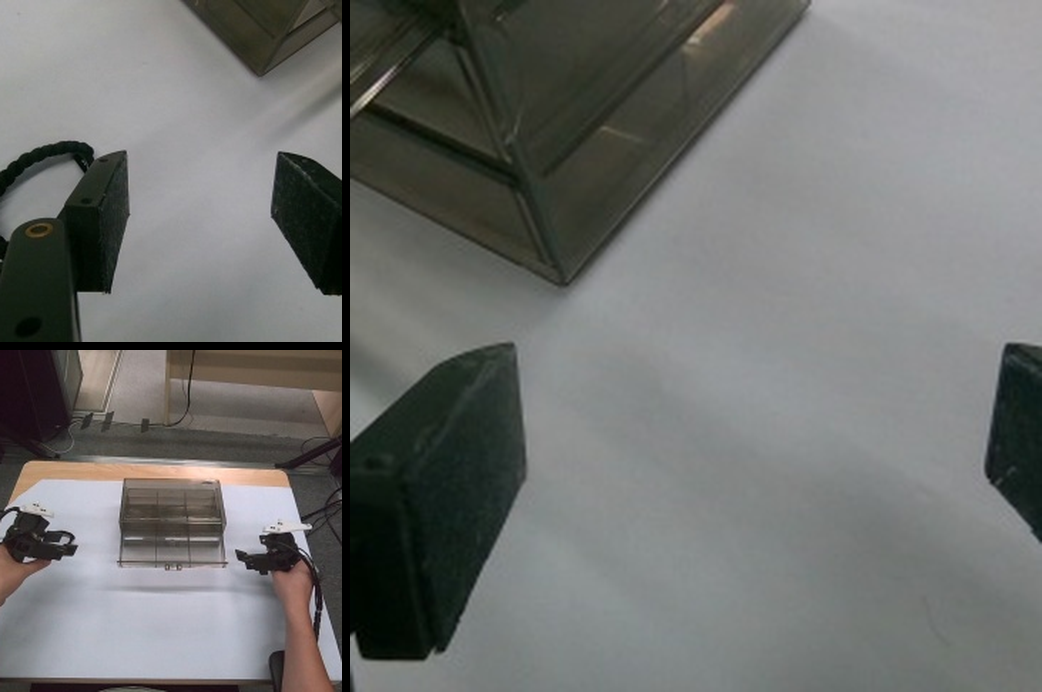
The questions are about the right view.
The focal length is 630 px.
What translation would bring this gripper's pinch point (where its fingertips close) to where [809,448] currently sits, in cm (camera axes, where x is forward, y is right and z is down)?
(2.9, 1.5, 1.7)

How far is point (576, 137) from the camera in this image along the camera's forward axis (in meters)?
0.140

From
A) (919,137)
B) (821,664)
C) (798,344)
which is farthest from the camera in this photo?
(919,137)

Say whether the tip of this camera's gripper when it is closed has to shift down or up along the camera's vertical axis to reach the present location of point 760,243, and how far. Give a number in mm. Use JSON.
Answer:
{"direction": "up", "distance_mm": 35}

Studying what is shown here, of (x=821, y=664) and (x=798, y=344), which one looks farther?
(x=798, y=344)

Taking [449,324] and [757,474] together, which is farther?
[449,324]

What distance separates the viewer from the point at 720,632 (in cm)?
12.4

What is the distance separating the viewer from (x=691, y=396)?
5.91 inches

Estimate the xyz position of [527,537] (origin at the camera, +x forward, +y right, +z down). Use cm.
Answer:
(13.6, -3.6, 4.1)

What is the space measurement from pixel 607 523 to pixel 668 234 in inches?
3.18

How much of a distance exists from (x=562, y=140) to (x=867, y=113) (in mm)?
105

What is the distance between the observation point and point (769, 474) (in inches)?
5.48

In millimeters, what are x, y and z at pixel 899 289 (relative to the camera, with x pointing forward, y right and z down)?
(162, 53, -15)

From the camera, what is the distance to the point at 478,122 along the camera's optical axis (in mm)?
124

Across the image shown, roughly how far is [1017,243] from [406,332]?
164 millimetres

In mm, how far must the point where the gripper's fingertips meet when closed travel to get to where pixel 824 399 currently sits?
41

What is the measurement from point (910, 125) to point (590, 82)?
10.5 centimetres

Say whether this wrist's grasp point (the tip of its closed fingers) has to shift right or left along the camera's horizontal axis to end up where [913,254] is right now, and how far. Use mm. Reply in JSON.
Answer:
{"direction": "right", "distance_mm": 48}

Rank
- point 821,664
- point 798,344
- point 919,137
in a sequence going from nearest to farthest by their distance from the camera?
point 821,664 < point 798,344 < point 919,137

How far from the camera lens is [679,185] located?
185 millimetres

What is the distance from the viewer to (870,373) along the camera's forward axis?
5.91 inches

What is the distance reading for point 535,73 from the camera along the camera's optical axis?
12.1 centimetres

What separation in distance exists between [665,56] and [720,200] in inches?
1.62

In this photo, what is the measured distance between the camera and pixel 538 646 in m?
0.124

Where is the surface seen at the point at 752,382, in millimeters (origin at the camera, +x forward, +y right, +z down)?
(151, 14, 9)

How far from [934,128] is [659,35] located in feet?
0.295

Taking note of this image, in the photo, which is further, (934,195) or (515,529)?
(934,195)
